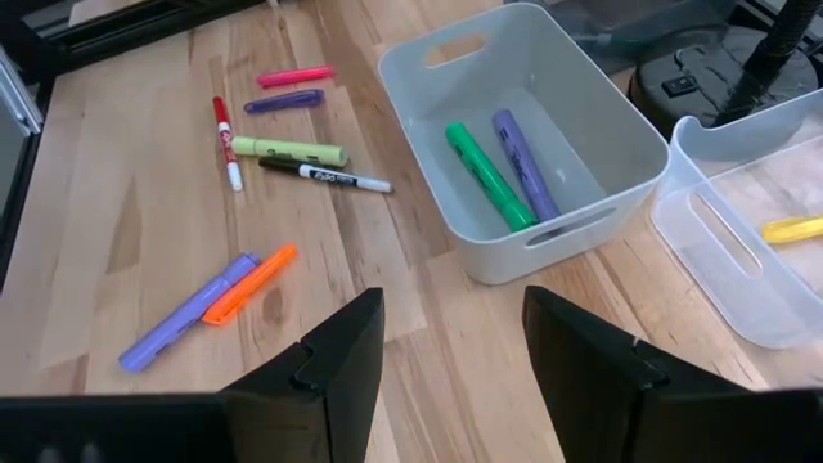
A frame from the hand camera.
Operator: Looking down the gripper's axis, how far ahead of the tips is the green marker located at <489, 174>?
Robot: Around 22.6 cm.
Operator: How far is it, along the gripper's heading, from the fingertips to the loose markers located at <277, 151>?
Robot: Around 29.8 cm.
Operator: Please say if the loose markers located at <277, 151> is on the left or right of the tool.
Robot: Left.
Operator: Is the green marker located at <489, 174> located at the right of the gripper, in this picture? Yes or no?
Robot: Yes.
